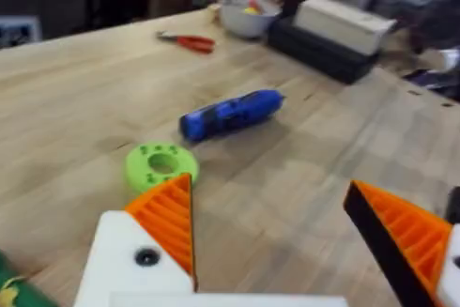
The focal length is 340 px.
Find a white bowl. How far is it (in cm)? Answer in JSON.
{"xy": [247, 24], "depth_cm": 80.5}
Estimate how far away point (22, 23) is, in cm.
141.0
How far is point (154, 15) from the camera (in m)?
2.405
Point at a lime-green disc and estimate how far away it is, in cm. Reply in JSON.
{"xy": [158, 161], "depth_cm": 43.3}
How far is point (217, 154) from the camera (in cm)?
48.3
